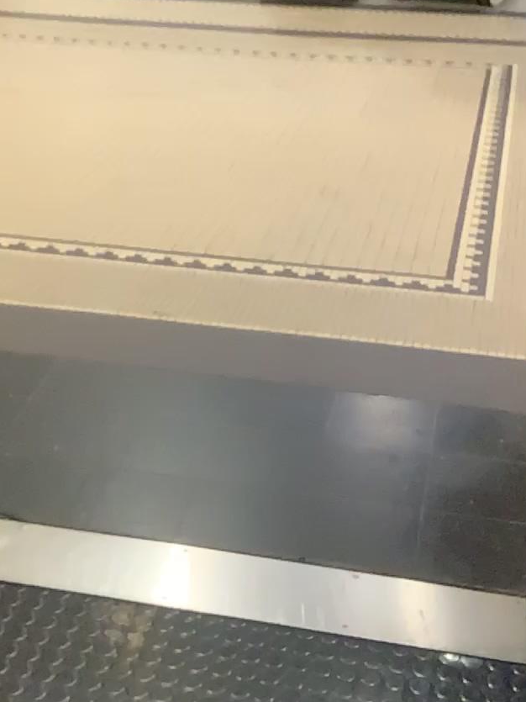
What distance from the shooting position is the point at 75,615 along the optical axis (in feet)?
6.93

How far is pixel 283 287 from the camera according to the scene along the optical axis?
3281mm

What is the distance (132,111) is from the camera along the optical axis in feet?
15.2

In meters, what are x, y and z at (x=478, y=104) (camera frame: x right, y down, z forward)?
(0.77, -0.87, 4.75)

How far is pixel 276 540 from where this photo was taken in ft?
7.60

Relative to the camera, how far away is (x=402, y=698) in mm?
1989

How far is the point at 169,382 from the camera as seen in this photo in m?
2.85

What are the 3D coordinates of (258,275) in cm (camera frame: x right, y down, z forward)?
(-1, -19, 334)

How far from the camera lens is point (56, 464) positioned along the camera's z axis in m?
2.52

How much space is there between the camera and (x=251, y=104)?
4754 millimetres

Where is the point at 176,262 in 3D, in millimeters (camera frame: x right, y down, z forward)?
(-219, -223, 3403)

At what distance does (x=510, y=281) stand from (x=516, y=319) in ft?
0.70

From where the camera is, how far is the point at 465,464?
8.40 feet
